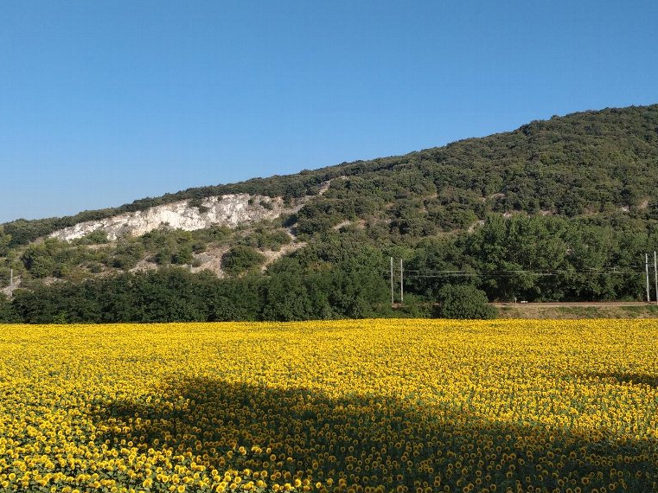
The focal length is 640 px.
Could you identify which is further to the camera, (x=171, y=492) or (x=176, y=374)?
(x=176, y=374)

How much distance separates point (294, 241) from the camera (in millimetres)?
71171

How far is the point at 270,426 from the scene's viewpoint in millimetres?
9815

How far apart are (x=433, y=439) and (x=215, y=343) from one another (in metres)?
15.0

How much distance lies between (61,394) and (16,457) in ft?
13.7

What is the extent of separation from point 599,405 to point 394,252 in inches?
1790

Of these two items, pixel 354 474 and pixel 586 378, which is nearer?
pixel 354 474

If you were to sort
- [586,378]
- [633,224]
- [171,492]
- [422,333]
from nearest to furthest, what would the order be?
[171,492] → [586,378] → [422,333] → [633,224]

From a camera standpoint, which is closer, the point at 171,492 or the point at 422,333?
the point at 171,492

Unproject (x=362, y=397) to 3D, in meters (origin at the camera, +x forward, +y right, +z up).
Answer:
(12.34, 0.65, -2.88)

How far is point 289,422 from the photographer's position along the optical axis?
32.8 ft

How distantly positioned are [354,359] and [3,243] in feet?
39.3

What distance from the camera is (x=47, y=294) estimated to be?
30.4 metres

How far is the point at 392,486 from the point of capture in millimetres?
7199

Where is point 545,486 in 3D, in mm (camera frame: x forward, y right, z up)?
(7108, 2390, -2648)

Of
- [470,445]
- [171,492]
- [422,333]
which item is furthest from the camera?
[422,333]

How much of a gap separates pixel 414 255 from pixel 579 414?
4423cm

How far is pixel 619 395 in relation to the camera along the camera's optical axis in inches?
493

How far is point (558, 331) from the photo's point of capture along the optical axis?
2747 centimetres

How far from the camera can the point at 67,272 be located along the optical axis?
115ft

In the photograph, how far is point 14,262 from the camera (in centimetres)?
2458

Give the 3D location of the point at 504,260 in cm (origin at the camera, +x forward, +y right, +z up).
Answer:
(4886, 1347, -109)

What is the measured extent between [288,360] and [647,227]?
5251cm
